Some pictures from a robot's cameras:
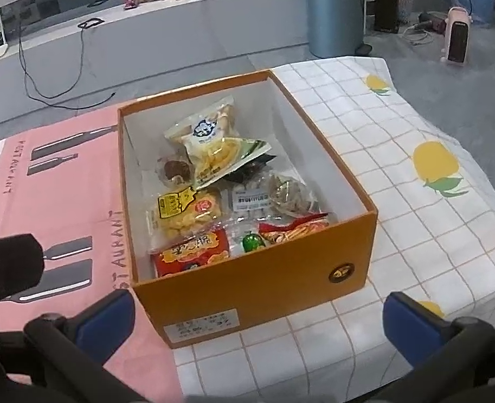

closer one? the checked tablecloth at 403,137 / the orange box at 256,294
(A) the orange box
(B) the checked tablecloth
A
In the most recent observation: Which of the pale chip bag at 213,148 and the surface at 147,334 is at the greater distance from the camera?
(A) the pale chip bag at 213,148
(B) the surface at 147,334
A
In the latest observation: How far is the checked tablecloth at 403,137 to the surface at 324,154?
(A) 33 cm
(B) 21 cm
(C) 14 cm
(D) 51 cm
B
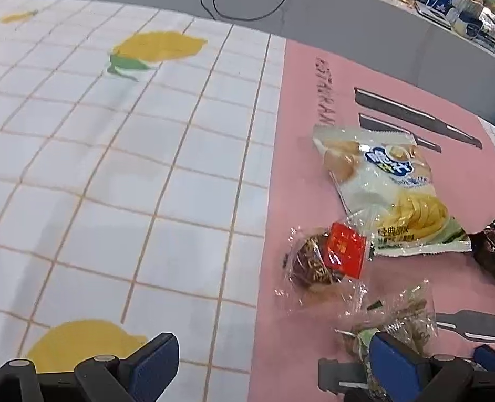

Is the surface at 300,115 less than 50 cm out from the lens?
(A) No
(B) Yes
B
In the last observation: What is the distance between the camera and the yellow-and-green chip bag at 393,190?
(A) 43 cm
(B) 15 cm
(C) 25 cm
C
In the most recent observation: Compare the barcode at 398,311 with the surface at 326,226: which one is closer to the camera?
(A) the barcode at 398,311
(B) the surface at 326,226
A
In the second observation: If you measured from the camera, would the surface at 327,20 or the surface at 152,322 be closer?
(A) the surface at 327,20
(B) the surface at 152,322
B
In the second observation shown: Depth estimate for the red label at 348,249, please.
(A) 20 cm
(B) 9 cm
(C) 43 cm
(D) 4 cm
A
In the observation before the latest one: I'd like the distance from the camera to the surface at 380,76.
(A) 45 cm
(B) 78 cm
B
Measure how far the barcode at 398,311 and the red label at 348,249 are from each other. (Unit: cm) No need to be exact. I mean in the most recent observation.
5 cm.
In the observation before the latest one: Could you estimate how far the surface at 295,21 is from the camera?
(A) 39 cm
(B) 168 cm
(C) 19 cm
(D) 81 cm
B
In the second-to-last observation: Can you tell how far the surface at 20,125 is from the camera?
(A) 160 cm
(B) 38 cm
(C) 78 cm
A
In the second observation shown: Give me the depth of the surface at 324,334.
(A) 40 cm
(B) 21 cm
B
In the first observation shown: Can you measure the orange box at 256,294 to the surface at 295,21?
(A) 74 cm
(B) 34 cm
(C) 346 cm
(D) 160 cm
D
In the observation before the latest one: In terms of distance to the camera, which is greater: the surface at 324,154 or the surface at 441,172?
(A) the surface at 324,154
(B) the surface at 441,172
B
